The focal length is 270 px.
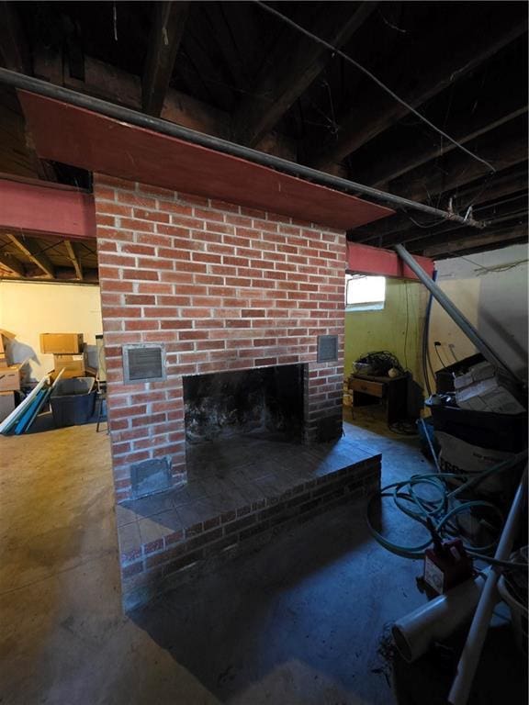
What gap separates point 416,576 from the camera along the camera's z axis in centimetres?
155

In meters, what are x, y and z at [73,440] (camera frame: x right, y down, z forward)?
(-2.51, 1.15, 3.52)

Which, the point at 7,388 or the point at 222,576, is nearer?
the point at 222,576

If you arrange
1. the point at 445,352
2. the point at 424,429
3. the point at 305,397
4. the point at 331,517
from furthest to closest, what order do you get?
the point at 445,352, the point at 424,429, the point at 305,397, the point at 331,517

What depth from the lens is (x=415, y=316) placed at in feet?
12.8

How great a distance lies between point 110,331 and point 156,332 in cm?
25

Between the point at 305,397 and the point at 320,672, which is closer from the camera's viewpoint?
the point at 320,672

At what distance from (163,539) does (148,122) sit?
1.91 metres

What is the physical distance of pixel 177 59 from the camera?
1165 millimetres

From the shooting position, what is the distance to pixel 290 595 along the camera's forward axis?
1448 mm

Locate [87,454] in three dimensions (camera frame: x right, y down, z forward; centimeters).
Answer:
(-205, 119, 312)

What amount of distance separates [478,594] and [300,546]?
93 cm

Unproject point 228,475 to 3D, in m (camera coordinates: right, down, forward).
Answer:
(-0.27, 0.91, 2.00)

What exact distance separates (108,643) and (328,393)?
2.04 m

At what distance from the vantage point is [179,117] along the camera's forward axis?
4.34ft

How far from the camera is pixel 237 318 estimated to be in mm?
1971

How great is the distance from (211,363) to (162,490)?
91 cm

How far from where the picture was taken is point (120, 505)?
165cm

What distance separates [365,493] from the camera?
2266 millimetres

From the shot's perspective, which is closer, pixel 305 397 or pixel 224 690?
pixel 224 690

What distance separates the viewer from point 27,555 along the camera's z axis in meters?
1.73

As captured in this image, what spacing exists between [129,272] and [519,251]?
3.71 meters

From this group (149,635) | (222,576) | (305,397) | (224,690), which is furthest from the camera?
(305,397)
